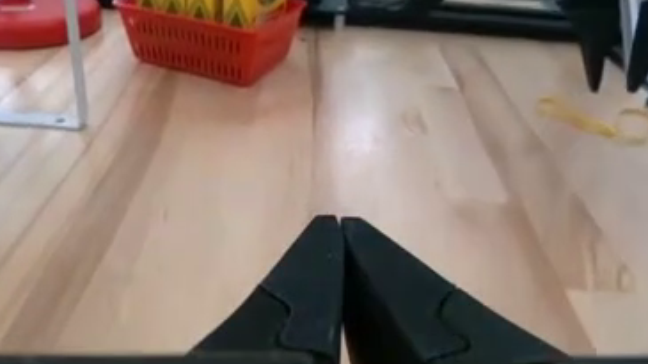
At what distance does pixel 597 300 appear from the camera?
12.52 inches

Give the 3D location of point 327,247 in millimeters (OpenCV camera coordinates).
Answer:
(0, 10, 91)

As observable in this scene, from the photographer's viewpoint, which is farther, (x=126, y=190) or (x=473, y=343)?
(x=126, y=190)

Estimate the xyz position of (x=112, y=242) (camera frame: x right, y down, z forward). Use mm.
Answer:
(-120, 34, 320)

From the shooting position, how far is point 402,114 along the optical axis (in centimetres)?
49.0

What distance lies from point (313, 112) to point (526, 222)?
19.2cm

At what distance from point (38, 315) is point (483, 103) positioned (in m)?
0.40

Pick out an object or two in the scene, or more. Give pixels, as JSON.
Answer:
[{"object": "band", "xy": [599, 118]}]

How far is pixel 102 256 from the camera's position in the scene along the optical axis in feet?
1.02

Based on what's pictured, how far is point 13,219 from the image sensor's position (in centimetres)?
32.9

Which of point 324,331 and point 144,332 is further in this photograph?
point 144,332

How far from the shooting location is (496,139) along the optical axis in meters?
0.47

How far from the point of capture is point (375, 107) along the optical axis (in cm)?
50.0

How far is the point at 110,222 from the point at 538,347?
0.31 metres

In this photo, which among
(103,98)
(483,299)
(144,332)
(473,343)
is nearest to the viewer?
(473,343)

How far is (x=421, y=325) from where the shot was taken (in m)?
0.07

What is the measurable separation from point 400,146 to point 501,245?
0.402ft

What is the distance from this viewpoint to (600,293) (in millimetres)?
324
